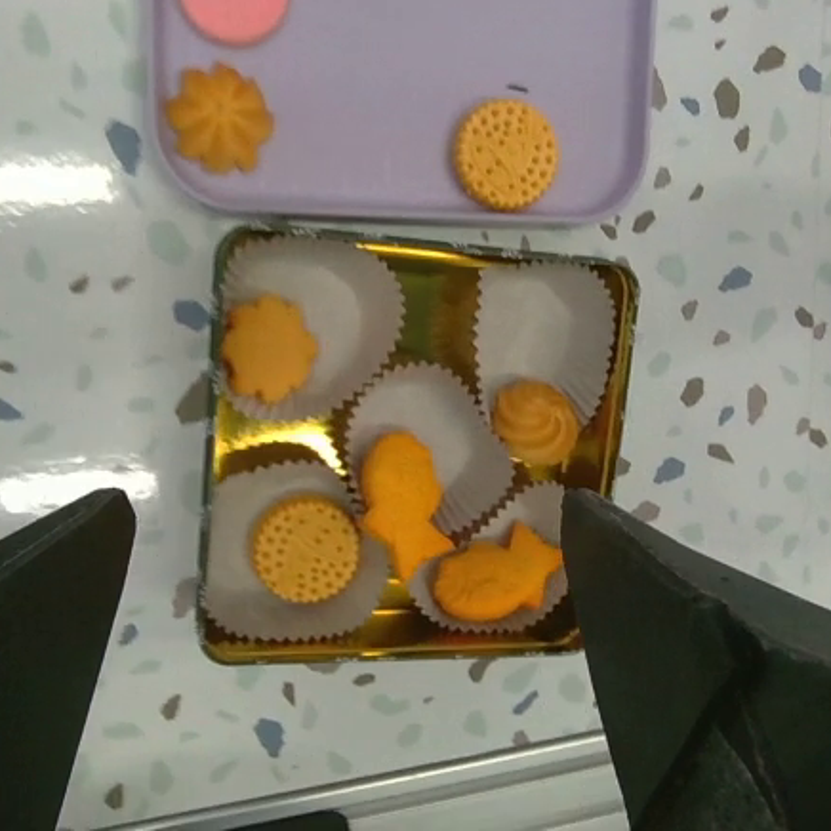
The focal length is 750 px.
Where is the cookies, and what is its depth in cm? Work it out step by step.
Location: (406, 498)
Endpoints: (389, 434), (415, 568)
Size in pixels = √((415 - 389)² + (568 - 434)²) = 136 px
Physical size ≈ 5.7 cm
Distance = focal length · physical size / size in pixels = 750 · 5.7 / 136 = 31.4 cm
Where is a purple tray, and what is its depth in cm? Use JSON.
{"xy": [391, 31], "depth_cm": 31.7}
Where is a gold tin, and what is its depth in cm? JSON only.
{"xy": [614, 412], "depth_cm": 32.2}
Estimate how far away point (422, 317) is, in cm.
30.7
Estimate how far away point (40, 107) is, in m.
0.29
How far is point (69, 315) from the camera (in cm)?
30.6
